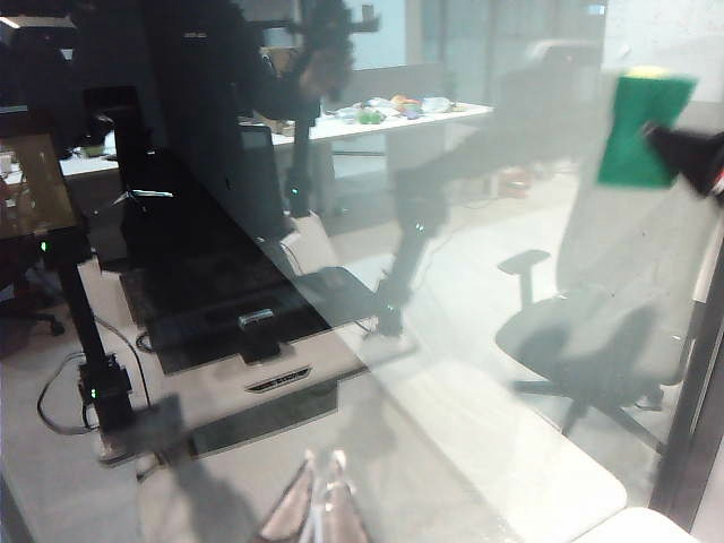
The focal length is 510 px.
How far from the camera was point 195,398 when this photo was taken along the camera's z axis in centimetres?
106.6

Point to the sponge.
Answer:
(639, 130)

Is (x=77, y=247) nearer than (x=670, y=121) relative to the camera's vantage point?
No

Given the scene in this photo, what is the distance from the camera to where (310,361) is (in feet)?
3.84

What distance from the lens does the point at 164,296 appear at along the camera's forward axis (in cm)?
136.6

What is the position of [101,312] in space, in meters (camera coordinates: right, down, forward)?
(-0.663, 0.098, 1.265)

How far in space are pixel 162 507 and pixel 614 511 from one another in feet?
2.43

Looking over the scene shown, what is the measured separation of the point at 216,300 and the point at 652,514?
106.2cm

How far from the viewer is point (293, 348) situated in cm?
121.5

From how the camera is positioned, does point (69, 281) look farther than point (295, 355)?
No

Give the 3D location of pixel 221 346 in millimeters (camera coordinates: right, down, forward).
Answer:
(-353, 174, 1206)

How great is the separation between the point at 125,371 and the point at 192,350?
0.24 metres

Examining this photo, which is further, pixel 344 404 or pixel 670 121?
pixel 344 404

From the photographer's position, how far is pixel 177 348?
3.950 ft

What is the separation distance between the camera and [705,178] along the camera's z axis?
447mm

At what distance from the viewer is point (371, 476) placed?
905 mm

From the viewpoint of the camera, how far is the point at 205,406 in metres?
1.05

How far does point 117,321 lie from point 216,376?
13.46 inches
